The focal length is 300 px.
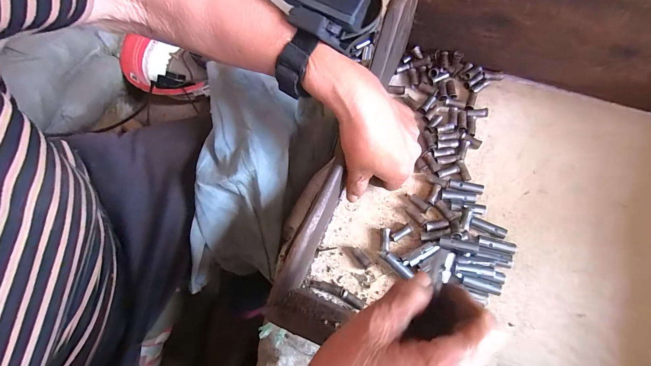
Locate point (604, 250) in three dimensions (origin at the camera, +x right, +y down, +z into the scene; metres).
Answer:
(0.290, 0.070, 0.311)

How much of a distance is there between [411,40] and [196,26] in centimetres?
27.8

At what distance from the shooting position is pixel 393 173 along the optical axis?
0.284m

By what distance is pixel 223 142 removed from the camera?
341 mm

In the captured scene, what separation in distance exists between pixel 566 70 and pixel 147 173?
515mm

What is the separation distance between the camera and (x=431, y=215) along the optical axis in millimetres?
338

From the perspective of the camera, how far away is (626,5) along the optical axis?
0.905ft

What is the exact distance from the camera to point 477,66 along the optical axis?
39.2cm

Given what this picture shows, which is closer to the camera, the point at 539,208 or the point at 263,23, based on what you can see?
the point at 263,23

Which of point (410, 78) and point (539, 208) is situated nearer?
point (539, 208)

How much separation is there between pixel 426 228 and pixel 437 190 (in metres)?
0.047

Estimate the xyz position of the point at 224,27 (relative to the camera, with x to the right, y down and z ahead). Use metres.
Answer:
(-0.081, -0.126, 0.242)

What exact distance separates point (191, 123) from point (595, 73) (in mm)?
485

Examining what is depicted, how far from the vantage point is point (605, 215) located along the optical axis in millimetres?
325

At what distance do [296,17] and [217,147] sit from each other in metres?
0.171

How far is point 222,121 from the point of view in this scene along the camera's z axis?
346 mm

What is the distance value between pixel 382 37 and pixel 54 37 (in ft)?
2.791

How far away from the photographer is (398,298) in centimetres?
18.4

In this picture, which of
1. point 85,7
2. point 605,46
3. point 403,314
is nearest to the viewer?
point 403,314

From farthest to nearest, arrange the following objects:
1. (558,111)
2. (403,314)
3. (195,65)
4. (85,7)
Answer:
(195,65) > (558,111) > (85,7) > (403,314)

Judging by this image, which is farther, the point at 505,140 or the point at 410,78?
the point at 410,78

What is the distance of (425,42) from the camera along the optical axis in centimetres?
39.7

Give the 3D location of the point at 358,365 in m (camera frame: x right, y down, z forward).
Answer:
(0.017, 0.095, 0.156)
